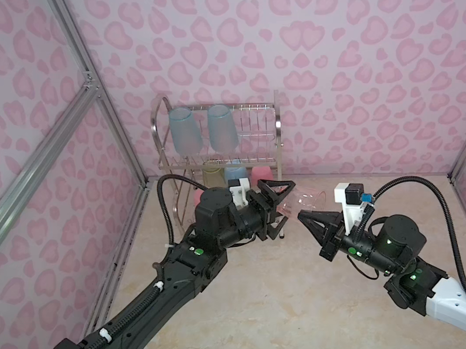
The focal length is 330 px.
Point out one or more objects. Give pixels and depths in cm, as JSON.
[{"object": "left aluminium frame beam", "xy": [89, 90], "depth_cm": 90.7}]
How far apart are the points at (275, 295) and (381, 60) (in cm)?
74.0
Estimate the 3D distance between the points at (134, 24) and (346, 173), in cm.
83.0
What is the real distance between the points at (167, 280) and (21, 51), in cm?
62.4
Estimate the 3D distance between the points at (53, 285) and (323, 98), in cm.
90.7
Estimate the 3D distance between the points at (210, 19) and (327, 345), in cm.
90.2
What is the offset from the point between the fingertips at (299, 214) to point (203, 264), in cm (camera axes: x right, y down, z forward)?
-16.8, 8.1, -11.4
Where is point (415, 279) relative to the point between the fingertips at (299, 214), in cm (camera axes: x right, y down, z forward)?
19.4, 11.0, -9.8
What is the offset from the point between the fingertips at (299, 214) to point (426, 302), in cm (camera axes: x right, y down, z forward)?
20.4, 14.3, -12.0
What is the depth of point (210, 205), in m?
0.557
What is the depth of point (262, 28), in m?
0.873
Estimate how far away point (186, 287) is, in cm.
52.2
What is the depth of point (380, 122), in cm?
109.0
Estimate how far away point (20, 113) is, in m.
0.709
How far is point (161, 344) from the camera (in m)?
0.849
